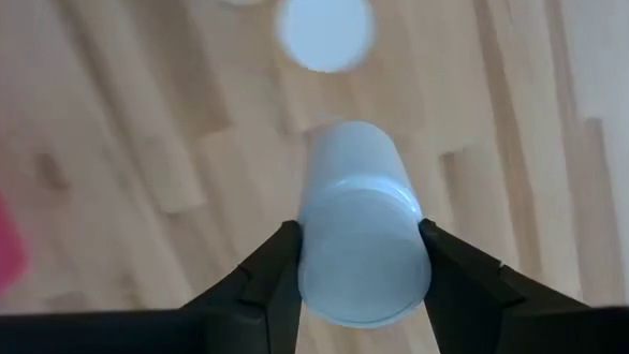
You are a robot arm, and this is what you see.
<question>I'd like to know the distance between point 59,50 and point 179,276. (Unit: cm) Round it.</question>
<answer>19 cm</answer>
<question>dist point 215,289 to point 291,269? (Unit: cm) Round it.</question>
<answer>Just about 2 cm.</answer>
<question>Less than 11 cm from the camera: is that where point 215,289 is? Write 1 for yes and 0 for no.</question>
<answer>1</answer>
<question>How much more depth does point 59,50 have than point 269,295? (Unit: cm) Round it.</question>
<answer>19 cm behind.</answer>
<question>Compute the depth of point 291,269 in camera coordinates. (Unit: cm) Round it.</question>
<answer>8 cm.</answer>
